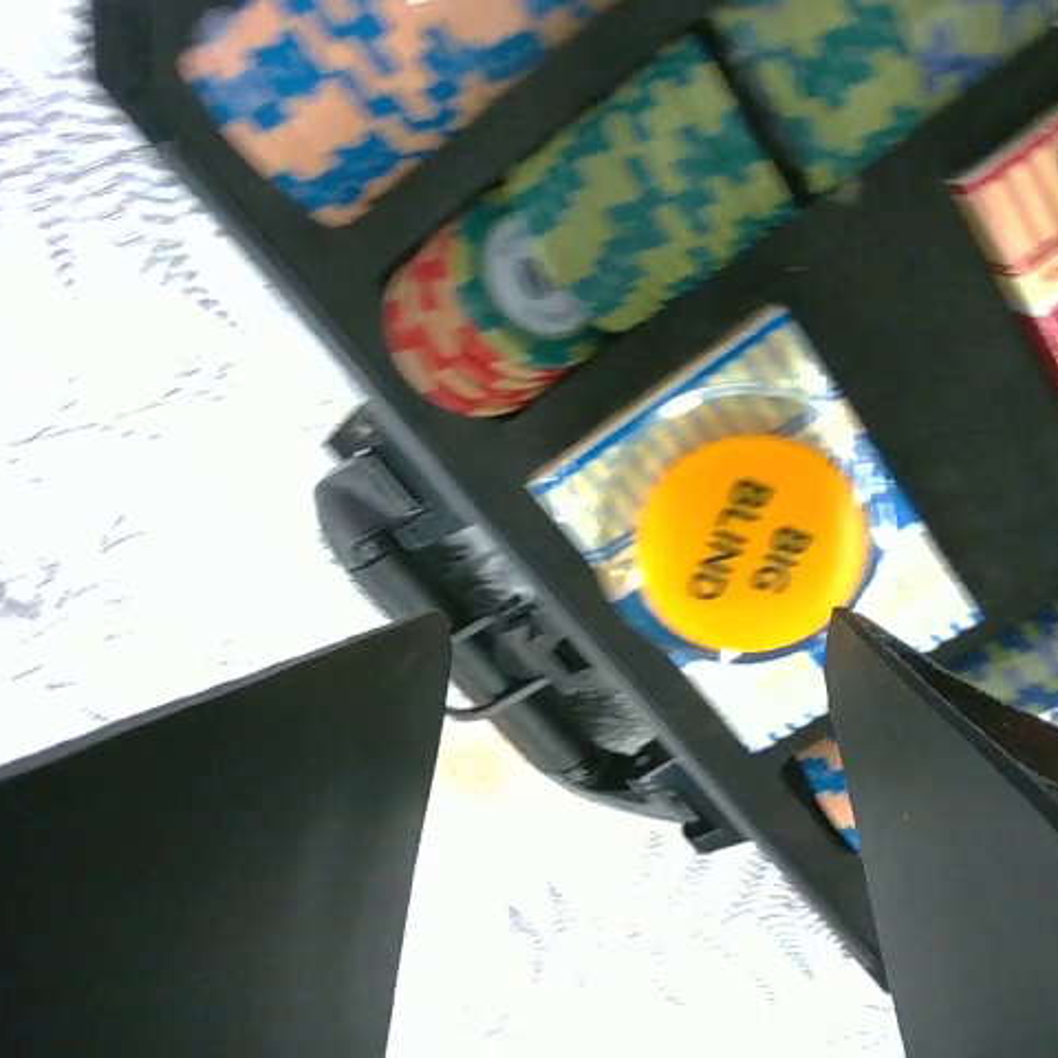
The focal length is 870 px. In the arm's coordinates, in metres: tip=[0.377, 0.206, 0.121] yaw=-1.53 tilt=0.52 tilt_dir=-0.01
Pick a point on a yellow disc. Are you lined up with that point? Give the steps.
Yellow disc: at (750, 534)
Spot straight below the gripper: (630, 556)
Gap right in the picture ≈ 0.025 m
Gap up in the picture ≈ 0.005 m
Picture right, in the arm's axes = (cos(yaw), sin(yaw)) = (cos(-1.53), sin(-1.53)) = (0.041, -0.999)
Picture up, in the arm's axes = (-sin(yaw), cos(yaw)) = (0.999, 0.041)
Move = gap right · picture right + gap up · picture up = 0.025 · (0.041, -0.999) + 0.005 · (0.999, 0.041) = (0.006, -0.025) m
New position = tip + move = (0.377, 0.206) + (0.006, -0.025) = (0.383, 0.181) m
Distance to move = √(0.006² + (-0.025)²) = 0.026 m
Lined up (within 0.02 m)? 0.026 ≥ 0.02, so no
